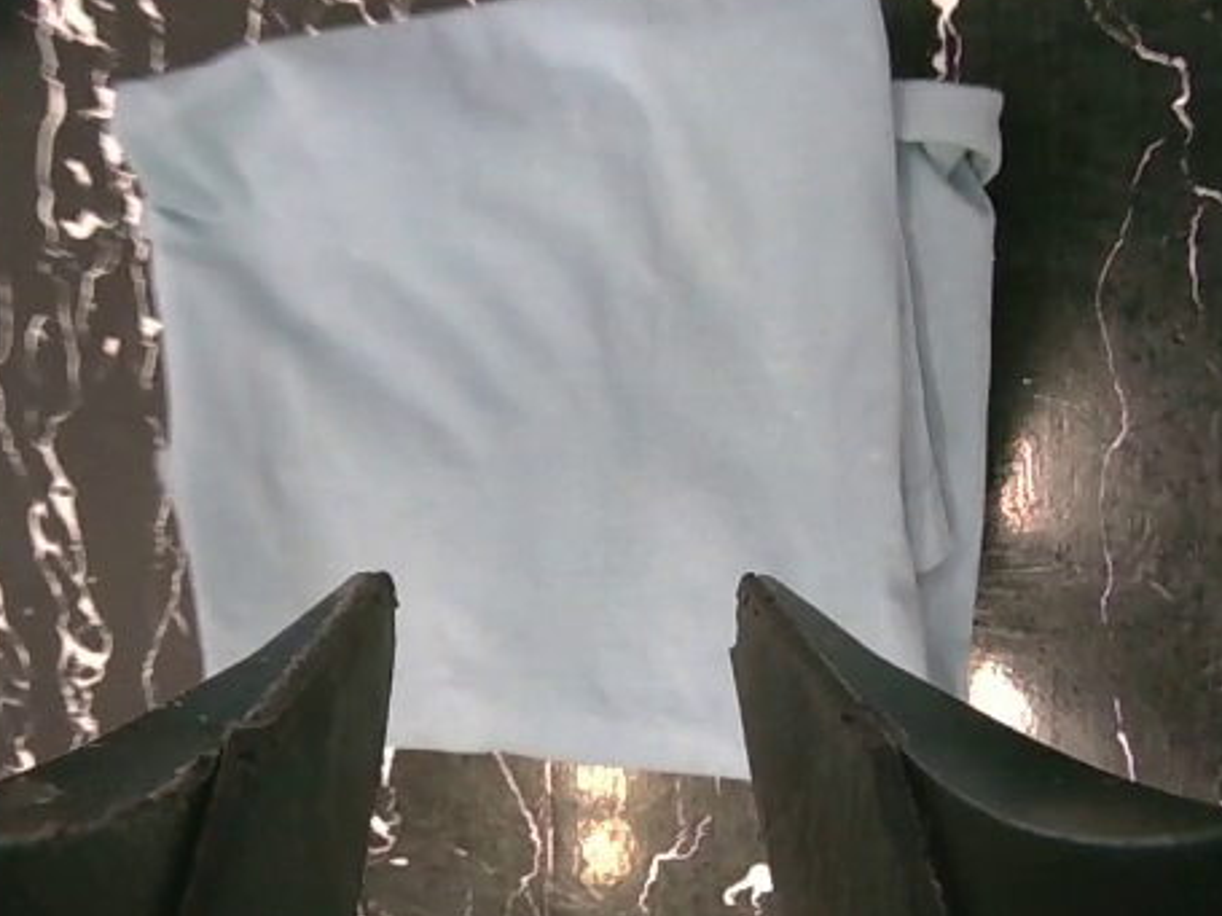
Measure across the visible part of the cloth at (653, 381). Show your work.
Real size ≈ 26.4 cm
Edges: (167, 453), (986, 333)
Size in the image = √((986 - 167)² + (453 - 333)²) = 828 px
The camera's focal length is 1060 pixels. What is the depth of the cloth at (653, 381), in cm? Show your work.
Distance = focal length × real size / size in the image = 1060 × 26.4 / 828 = 33.8 cm
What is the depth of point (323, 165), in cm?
32.8
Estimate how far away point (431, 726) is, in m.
0.346
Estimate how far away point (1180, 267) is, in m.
0.279
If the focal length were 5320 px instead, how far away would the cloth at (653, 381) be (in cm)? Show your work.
Distance = focal length × real size / size in the image = 5320 × 26.4 / 828 = 169.6 cm
